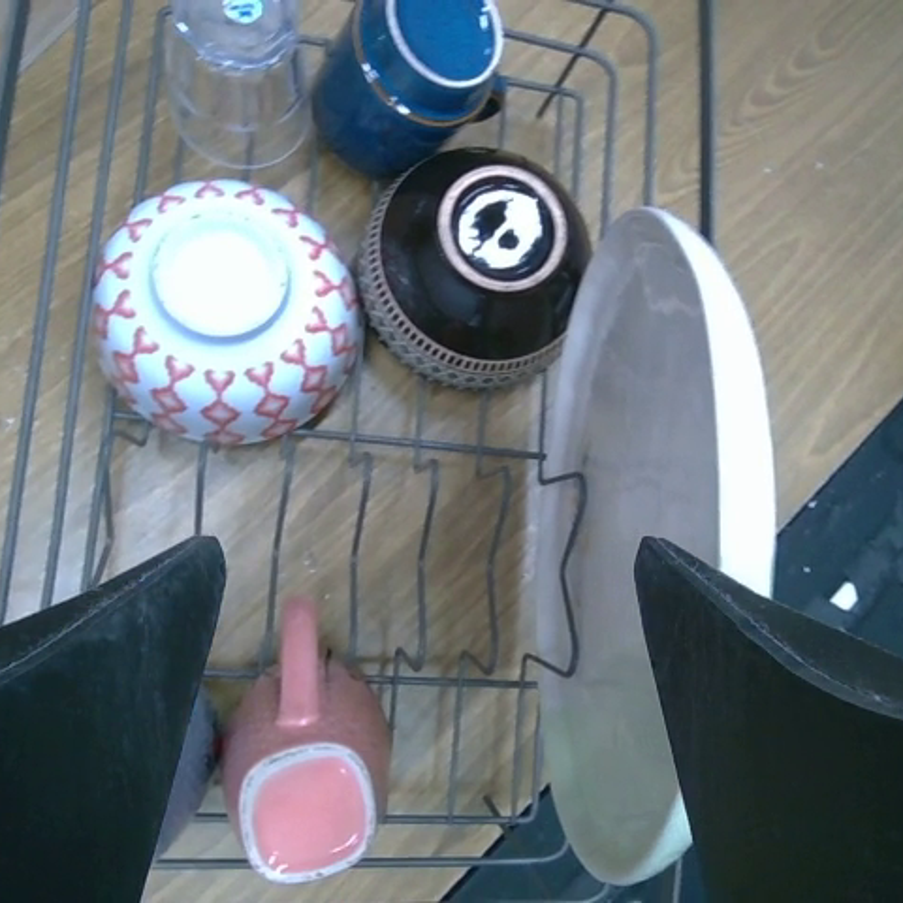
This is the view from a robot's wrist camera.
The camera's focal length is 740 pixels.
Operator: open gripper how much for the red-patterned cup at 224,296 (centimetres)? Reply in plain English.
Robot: The red-patterned cup at 224,296 has a width of 10.5 cm.
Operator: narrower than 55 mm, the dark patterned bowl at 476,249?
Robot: no
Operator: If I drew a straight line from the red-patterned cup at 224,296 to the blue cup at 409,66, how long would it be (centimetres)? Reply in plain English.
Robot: The segment joining the red-patterned cup at 224,296 and the blue cup at 409,66 has a length of 11.2 cm.
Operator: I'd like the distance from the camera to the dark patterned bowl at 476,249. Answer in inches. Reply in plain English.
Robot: From the viewpoint of this photo, the dark patterned bowl at 476,249 is 11.7 in away.
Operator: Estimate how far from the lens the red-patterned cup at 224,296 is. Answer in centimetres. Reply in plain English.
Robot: The z-distance from the camera to the red-patterned cup at 224,296 is 27.7 cm.
